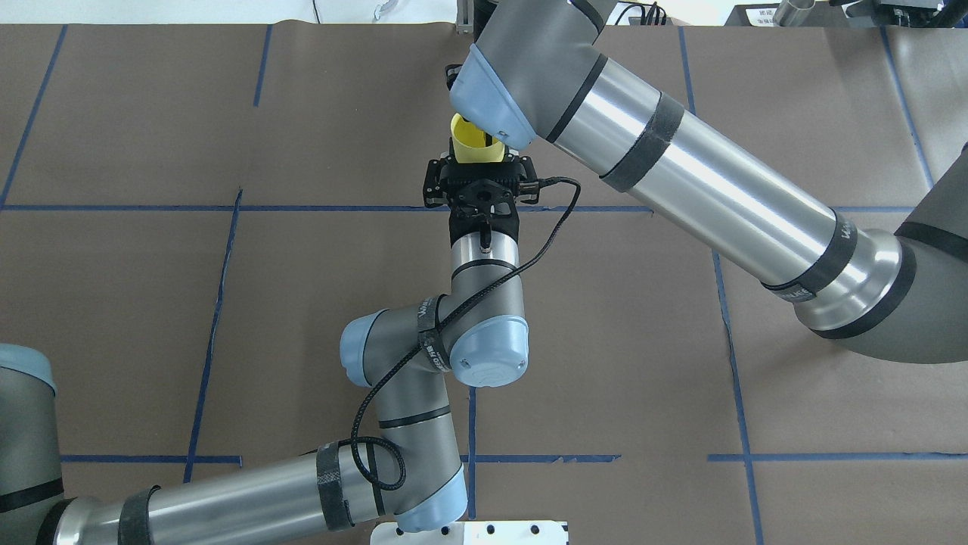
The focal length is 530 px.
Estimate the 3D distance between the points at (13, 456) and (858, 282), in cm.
70.7
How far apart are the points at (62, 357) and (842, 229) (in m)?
1.001
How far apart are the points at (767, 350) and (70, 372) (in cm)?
105.8
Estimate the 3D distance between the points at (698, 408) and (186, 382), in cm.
76.5
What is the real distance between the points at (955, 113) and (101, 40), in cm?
162.0
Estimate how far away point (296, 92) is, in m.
0.976
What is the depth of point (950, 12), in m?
1.121
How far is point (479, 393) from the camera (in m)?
0.789
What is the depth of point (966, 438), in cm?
77.2
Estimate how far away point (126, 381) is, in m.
0.789
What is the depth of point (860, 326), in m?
0.404
